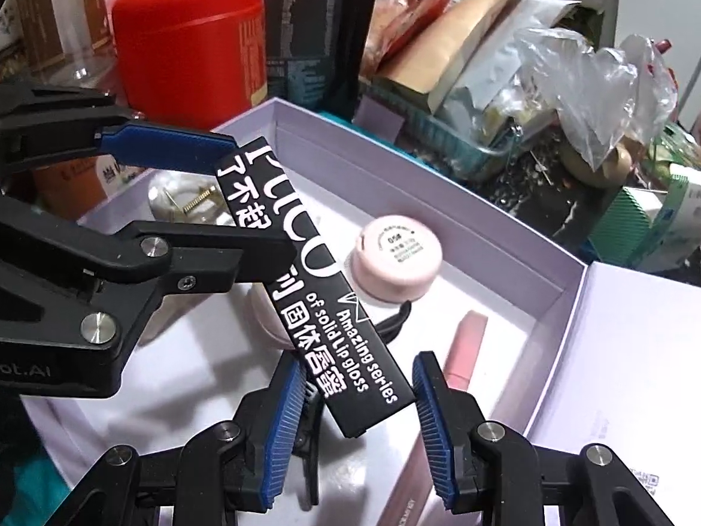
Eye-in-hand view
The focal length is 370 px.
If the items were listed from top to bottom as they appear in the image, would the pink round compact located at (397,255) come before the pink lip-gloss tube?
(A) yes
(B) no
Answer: A
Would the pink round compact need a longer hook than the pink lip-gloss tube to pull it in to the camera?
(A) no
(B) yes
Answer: B
